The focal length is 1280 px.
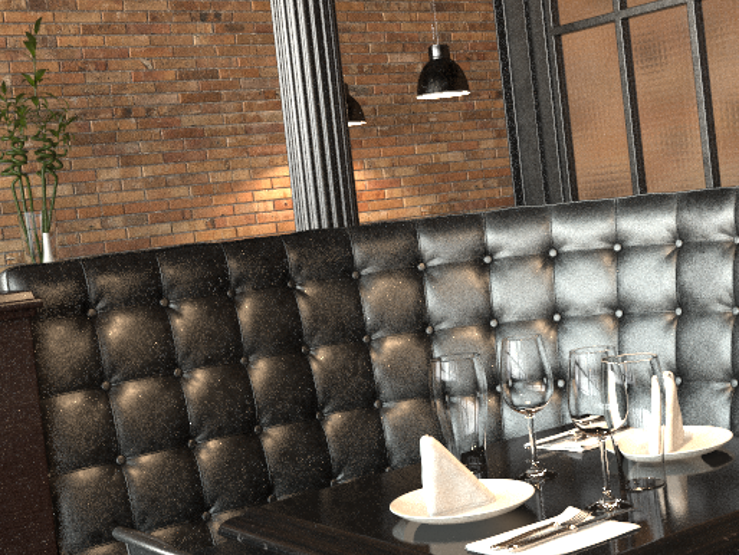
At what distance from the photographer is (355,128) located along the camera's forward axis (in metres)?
8.71

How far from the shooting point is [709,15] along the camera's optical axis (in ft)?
11.8

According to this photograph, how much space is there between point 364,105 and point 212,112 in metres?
1.14

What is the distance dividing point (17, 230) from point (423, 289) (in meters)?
4.60

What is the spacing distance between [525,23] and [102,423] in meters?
2.03

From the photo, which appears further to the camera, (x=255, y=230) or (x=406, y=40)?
(x=406, y=40)

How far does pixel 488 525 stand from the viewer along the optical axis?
1938 millimetres

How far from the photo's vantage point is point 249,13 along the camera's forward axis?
8291 mm

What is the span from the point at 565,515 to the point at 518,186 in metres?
2.60

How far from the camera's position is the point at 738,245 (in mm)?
3049

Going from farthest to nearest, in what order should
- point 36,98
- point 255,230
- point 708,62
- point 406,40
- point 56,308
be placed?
point 406,40
point 255,230
point 36,98
point 708,62
point 56,308

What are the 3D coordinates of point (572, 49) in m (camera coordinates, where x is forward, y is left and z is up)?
(4.12, -0.67, 0.75)

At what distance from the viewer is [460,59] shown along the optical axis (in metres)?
9.18

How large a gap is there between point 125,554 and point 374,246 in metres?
1.01

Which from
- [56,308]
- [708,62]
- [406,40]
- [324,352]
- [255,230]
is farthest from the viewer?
[406,40]

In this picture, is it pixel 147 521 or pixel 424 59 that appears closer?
pixel 147 521

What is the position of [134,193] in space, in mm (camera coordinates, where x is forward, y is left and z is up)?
(7875, 1407, 512)

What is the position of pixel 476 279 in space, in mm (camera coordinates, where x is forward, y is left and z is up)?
(3433, -289, -6)

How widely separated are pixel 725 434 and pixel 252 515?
853 mm

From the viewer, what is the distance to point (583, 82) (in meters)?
4.10

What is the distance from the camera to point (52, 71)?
7612 mm

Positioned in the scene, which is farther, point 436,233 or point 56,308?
point 436,233

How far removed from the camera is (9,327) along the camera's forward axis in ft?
9.38
